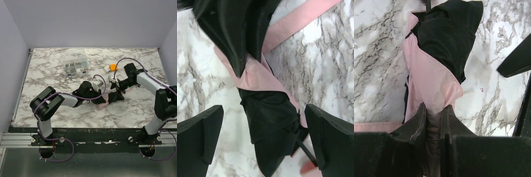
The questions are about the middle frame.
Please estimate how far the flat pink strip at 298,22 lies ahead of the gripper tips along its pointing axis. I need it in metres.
0.129 m
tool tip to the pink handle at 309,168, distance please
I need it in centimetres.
13.1 cm
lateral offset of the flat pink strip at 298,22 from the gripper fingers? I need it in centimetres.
right: 4.9 cm
